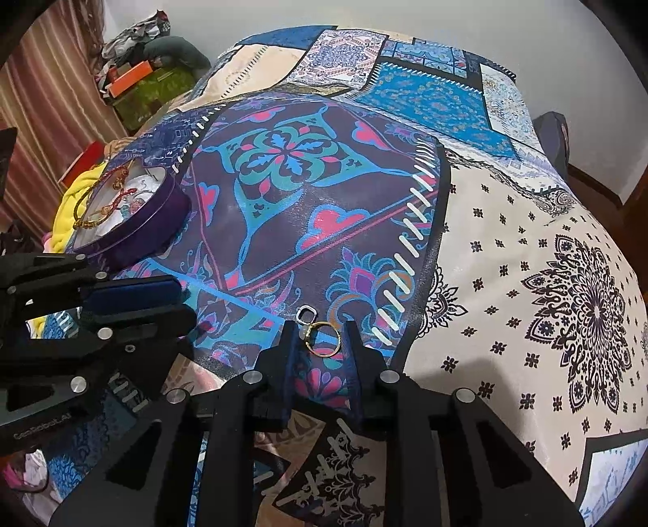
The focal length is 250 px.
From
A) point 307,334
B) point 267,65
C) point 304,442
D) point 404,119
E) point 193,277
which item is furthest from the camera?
point 267,65

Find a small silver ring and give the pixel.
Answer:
(306, 313)

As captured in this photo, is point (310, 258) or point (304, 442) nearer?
point (304, 442)

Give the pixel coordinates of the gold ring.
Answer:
(323, 339)

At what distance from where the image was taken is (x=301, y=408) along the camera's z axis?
0.340 ft

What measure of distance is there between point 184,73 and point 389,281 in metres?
1.843

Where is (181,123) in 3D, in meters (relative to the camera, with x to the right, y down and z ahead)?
(-0.145, -0.155, 0.207)

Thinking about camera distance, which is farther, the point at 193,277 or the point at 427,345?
the point at 193,277

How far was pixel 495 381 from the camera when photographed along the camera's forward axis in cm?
7.2

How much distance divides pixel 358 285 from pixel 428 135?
16.6cm

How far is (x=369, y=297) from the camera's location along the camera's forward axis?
125mm

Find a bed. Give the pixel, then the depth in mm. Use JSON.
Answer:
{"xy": [527, 251], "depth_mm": 107}

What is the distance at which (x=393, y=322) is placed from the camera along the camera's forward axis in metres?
0.120

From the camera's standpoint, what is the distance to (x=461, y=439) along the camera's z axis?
0.157 ft

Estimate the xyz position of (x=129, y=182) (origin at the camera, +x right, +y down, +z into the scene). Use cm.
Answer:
(-16.7, -7.7, 16.8)

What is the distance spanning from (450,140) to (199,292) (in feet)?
0.928

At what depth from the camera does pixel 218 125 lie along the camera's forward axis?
0.615ft

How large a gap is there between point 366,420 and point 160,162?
0.870 ft

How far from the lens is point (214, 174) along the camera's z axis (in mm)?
163

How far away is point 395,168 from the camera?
5.47 inches
